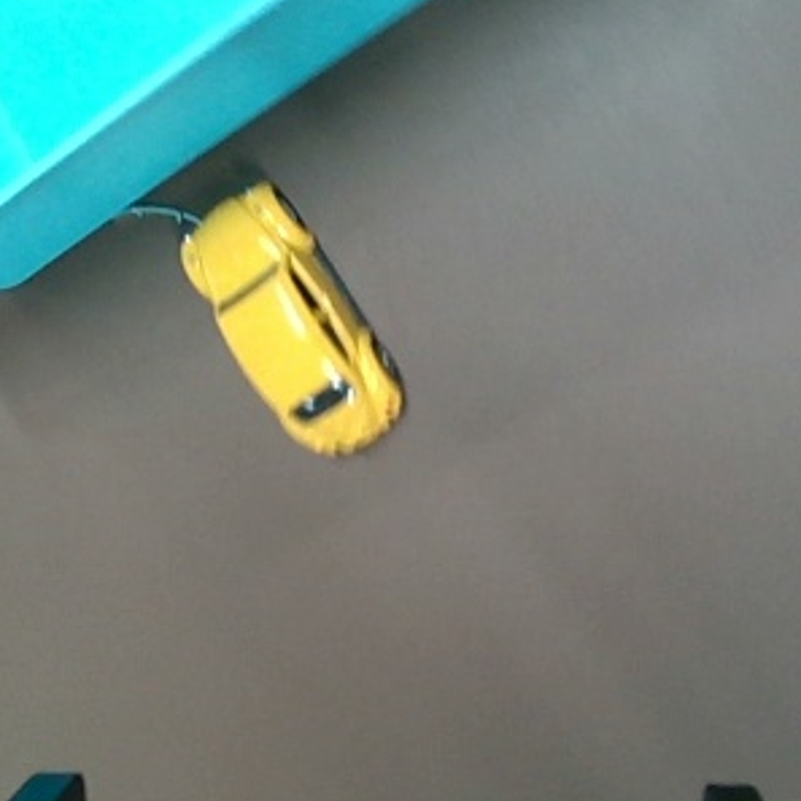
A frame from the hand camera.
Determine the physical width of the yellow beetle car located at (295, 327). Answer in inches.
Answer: My estimate is 1.9 in.
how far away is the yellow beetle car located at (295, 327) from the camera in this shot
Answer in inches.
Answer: Roughly 15.4 in.
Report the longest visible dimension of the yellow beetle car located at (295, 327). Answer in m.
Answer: Approximately 0.109 m.
